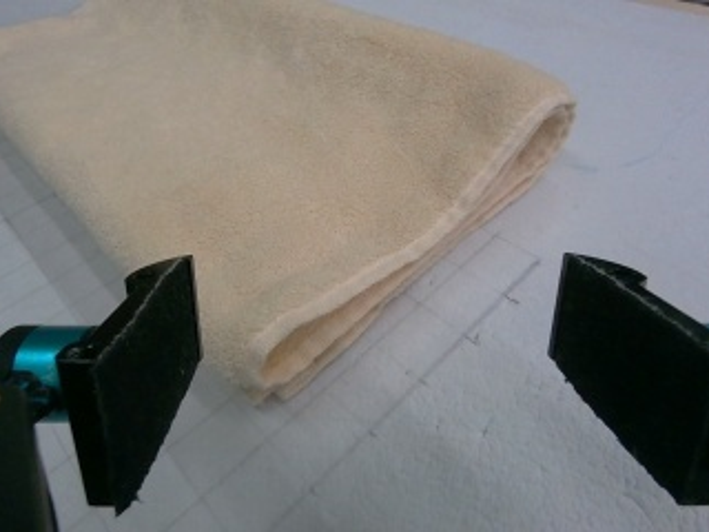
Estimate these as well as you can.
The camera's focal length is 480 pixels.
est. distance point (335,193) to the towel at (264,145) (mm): 46
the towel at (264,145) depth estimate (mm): 207
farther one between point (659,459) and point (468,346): point (468,346)
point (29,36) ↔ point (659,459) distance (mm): 392
